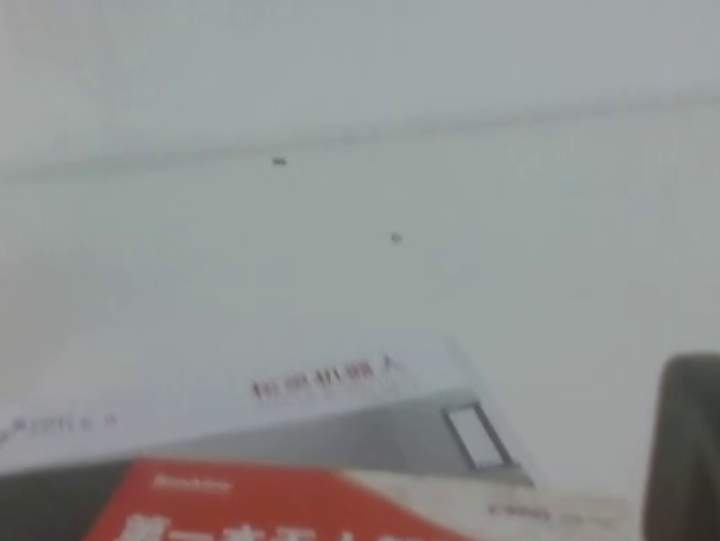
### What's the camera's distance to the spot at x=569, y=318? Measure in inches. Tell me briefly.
From where the picture was taken, the spot at x=569, y=318 is about 23.1 inches away.

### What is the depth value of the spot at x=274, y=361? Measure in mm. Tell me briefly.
Looking through the camera, the spot at x=274, y=361 is about 574 millimetres away.

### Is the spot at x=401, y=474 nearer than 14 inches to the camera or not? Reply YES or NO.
NO

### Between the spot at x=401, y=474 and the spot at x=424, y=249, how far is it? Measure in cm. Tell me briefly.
The spot at x=401, y=474 lies at a distance from the spot at x=424, y=249 of about 19.8 centimetres.

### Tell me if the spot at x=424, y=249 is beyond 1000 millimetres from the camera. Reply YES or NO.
NO

